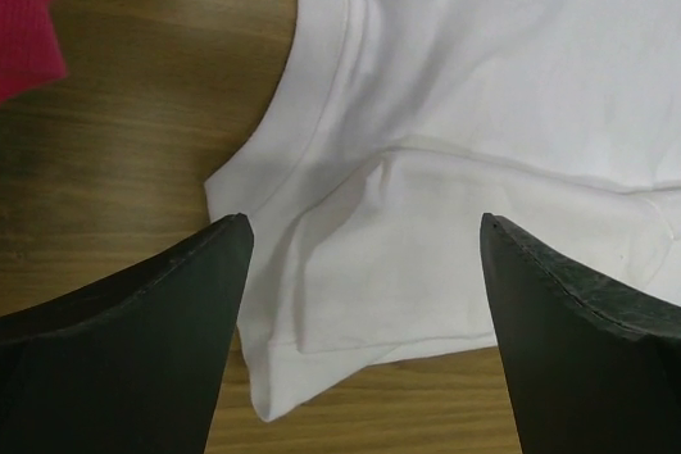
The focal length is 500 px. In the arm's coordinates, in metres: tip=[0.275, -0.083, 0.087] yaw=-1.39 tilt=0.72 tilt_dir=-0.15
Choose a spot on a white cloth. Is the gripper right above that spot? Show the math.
White cloth: pixel (544, 41)
Going straight down, the gripper lands at: (324, 173)
Error right in the image ≈ 0.105 m
Error up in the image ≈ 0.056 m
Image right, in the arm's axes = (cos(yaw), sin(yaw)) = (cos(-1.39), sin(-1.39)) = (0.180, -0.984)
Image up, in the arm's axes = (-sin(yaw), cos(yaw)) = (0.984, 0.180)
Move = error right × image right + error up × image up = 0.105 × (0.180, -0.984) + 0.056 × (0.984, 0.180) = (0.074, -0.093) m
Goal = tip + move = (0.275, -0.083) + (0.074, -0.093) = (0.349, -0.176) m
Length of the move = √(0.074² + (-0.093)²) = 0.119 m
Lined up (within 0.02 m)? 0.119 ≥ 0.02, so no
